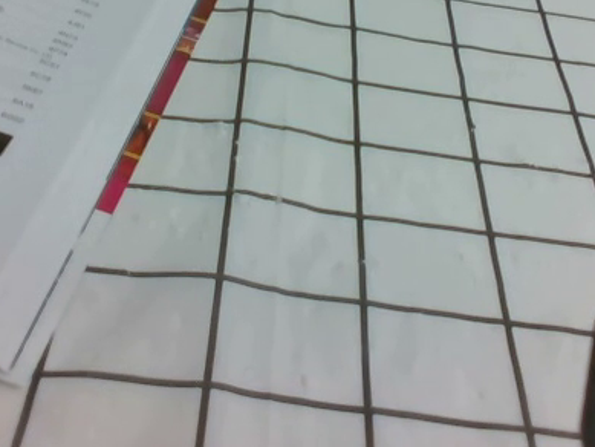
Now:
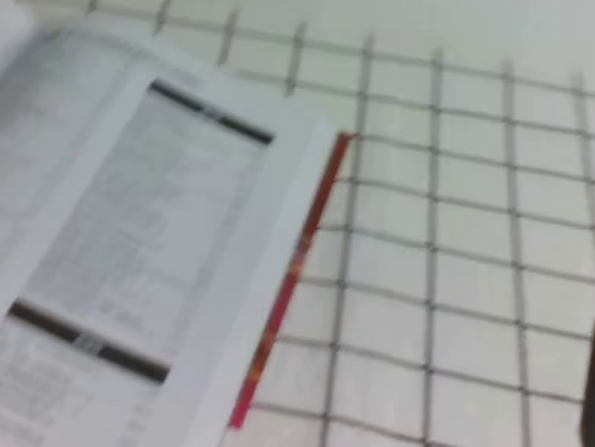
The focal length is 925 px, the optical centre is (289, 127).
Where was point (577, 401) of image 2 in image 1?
[542, 168]
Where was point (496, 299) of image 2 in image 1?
[437, 77]
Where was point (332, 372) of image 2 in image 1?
[235, 145]
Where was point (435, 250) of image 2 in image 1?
[356, 30]
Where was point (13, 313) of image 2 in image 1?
out of view
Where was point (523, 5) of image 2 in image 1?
out of view
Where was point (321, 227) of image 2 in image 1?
[219, 9]
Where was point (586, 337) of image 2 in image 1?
[545, 111]
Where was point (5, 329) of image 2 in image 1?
out of view
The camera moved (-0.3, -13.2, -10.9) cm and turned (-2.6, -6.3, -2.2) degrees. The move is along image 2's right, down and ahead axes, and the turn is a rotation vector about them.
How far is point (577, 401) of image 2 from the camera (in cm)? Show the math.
In image 1: (542, 168)
Lens distortion: small
With the camera's turn undone = (542, 168) rotated by (2.6, 6.3, 2.2) degrees = (654, 139)
Parallax in y = 139 - 401 = -262 px
Pixels from centre = 139 - 127 = 12 px
Depth = (focal length × move down - pixels from centre × move ahead) / parallax = (925 × (-13.2) - 12 × (-10.9)) / (-262) = (-12210 - (-130.8)) / (-262) = -12079.2 / (-262) = 46.1 cm
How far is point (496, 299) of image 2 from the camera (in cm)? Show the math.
In image 1: (437, 77)
Lens distortion: small
With the camera's turn undone = (437, 77) rotated by (2.6, 6.3, 2.2) degrees = (547, 41)
Parallax in y = 41 - 299 = -258 px
Pixels from centre = 41 - 127 = -86 px
Depth = (focal length × move down - pixels from centre × move ahead) / parallax = (925 × (-13.2) - (-86) × (-10.9)) / (-258) = (-12210 - 937.4) / (-258) = -13147.4 / (-258) = 51.0 cm
